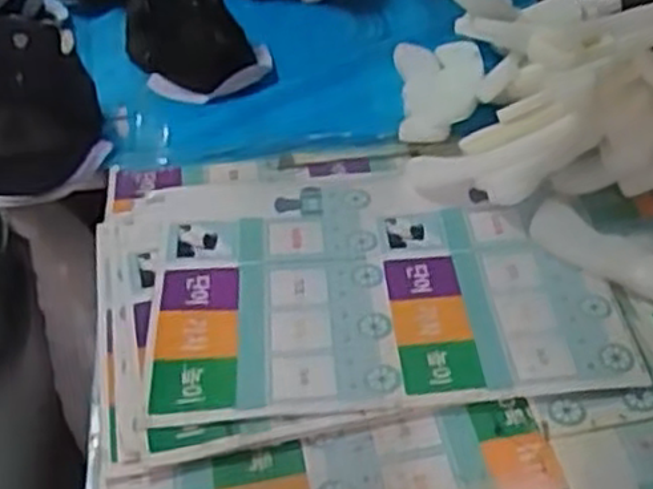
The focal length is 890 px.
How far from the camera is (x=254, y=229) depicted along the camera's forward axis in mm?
1159

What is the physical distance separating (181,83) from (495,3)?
52.9 centimetres

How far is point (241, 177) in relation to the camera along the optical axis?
127.2 cm

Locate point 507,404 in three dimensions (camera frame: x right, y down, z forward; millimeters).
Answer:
(192, 170, 937)

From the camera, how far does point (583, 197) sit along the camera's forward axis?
120.3 centimetres

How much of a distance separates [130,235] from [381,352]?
383 mm

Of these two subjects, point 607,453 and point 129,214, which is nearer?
point 607,453

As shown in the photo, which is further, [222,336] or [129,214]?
[129,214]

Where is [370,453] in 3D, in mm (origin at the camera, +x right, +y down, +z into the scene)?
(45, 208, 895)

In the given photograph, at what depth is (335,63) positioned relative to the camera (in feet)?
4.869

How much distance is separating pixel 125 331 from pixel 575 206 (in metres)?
0.611

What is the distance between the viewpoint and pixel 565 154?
1197mm

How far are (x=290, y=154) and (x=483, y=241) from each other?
331 mm

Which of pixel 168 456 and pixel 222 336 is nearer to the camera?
pixel 168 456

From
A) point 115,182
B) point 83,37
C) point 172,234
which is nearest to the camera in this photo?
point 172,234

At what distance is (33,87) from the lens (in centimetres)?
133.2

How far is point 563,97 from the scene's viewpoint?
1176 millimetres

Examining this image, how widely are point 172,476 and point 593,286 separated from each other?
0.533m

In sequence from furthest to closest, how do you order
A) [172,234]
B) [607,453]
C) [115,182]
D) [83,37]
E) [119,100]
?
[83,37]
[119,100]
[115,182]
[172,234]
[607,453]

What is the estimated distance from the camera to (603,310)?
1.037 metres

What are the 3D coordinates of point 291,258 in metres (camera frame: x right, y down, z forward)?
(-0.042, 0.017, 1.118)

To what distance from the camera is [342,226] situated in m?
1.162

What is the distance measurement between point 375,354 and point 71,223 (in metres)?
0.608
